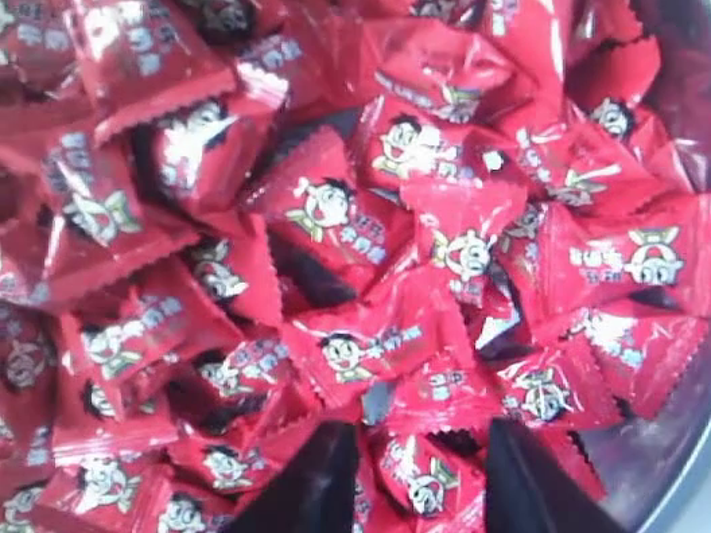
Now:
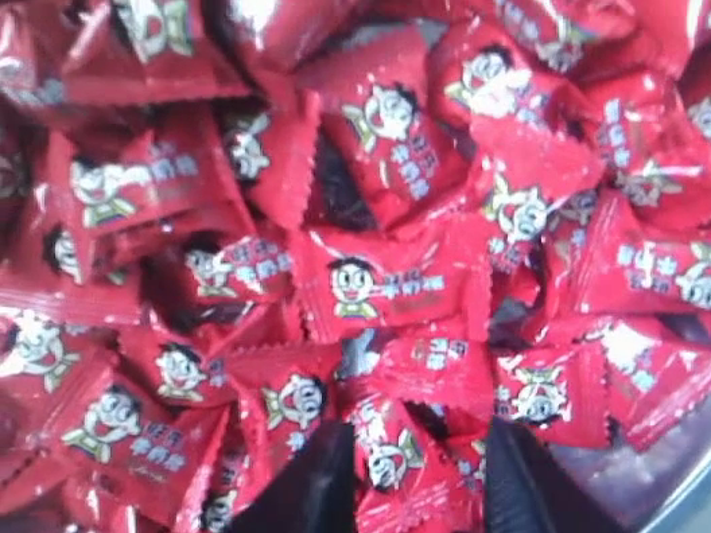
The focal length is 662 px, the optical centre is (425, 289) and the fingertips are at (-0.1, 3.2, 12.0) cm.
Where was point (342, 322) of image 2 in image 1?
[346, 386]
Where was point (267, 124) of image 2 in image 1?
[226, 250]
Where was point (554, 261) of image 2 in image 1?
[517, 277]
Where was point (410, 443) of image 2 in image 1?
[440, 469]
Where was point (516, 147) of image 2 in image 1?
[443, 202]
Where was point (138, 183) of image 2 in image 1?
[135, 335]
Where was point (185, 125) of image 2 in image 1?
[160, 273]
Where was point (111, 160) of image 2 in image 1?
[110, 322]
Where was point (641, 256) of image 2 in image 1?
[588, 255]
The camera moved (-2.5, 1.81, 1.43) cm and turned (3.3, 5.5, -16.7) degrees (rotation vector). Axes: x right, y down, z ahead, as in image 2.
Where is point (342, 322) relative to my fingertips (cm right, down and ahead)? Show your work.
Same point in image 1: (346, 386)
Lens distortion: small
Without the rotation = (346, 386) rotated by (-3.3, -5.5, 16.7) degrees = (249, 390)
Shift in x = 249 − 342 = -93 px
Pixels from centre = 249 − 425 = -176 px
Depth = (focal length × move right − pixels from centre × move ahead) ÷ shift = (662 × (-2.5) − (-176) × 1.43) ÷ (-93) = (-1655 − (-251.68)) ÷ (-93) = -1403.32 ÷ (-93) = 15.1 cm
Right of the camera = (x − centre x) × depth ÷ focal length = (342 − 425) × 15.1 ÷ 662 = -1.9 cm
Down from the camera = (y − centre y) × depth ÷ focal length = (322 − 289) × 15.1 ÷ 662 = 0.8 cm
Offset = (right, down, depth) − fingertips = (-1.9, 0.8, 15.1) − (-0.1, 3.2, 12.0) = (-1.8, -2.4, 3.1) cm
Is that point where the fingertips would close? no
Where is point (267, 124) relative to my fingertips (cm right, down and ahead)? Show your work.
Same point in image 1: (226, 250)
Lens distortion: small
Without the rotation = (226, 250) rotated by (-3.3, -5.5, 16.7) degrees = (171, 221)
Shift in y = 221 − 124 = 97 px
Pixels from centre = 221 − 289 = -68 px
Depth = (focal length × move down − pixels from centre × move ahead) ÷ shift = (662 × 1.81 − (-68) × 1.43) ÷ 97 = (1198.22 − (-97.24)) ÷ 97 = 1295.46 ÷ 97 = 13.4 cm
Right of the camera = (x − centre x) × depth ÷ focal length = (267 − 425) × 13.4 ÷ 662 = -3.2 cm
Down from the camera = (y − centre y) × depth ÷ focal length = (124 − 289) × 13.4 ÷ 662 = -3.3 cm
Offset = (right, down, depth) − fingertips = (-3.2, -3.3, 13.4) − (-0.1, 3.2, 12.0) = (-3.1, -6.5, 1.4) cm
Is that point where the fingertips would close? no
